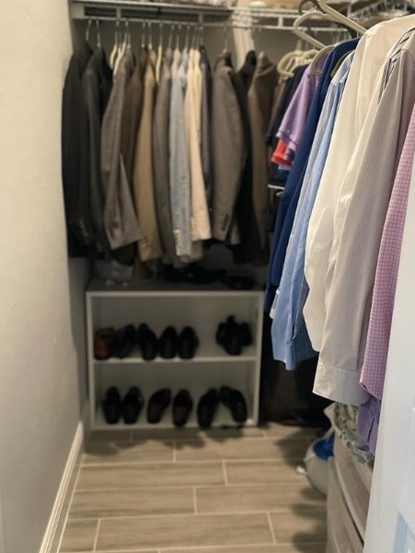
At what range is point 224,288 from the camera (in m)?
2.38

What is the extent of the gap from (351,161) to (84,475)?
1.77 metres

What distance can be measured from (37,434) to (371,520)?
101 centimetres

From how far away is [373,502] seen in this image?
3.05ft

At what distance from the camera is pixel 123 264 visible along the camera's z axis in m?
2.12

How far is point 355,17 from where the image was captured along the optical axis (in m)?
1.98

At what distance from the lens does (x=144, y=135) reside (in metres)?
2.00

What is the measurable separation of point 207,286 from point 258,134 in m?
0.75

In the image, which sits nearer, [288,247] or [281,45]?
[288,247]

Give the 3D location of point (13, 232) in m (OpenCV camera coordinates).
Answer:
(-0.49, -0.11, 1.29)

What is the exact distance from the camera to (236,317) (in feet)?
8.78

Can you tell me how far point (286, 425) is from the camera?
253 cm

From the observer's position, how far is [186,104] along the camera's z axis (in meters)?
2.00

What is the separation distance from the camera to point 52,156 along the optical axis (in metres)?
1.73

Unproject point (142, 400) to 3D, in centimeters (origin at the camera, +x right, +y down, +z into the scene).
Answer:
(-33, 62, 258)

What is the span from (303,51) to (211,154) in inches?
28.2

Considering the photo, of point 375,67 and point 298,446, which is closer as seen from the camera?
point 375,67

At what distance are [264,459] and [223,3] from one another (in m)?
1.95

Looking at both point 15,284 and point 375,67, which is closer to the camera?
point 375,67

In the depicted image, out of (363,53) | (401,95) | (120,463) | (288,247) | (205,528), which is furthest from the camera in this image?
(120,463)

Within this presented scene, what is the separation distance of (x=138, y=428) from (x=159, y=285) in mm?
703

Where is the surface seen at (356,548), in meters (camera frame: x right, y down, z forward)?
(0.40, 0.73, 1.38)

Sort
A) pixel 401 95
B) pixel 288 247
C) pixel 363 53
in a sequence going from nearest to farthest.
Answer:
pixel 401 95, pixel 363 53, pixel 288 247
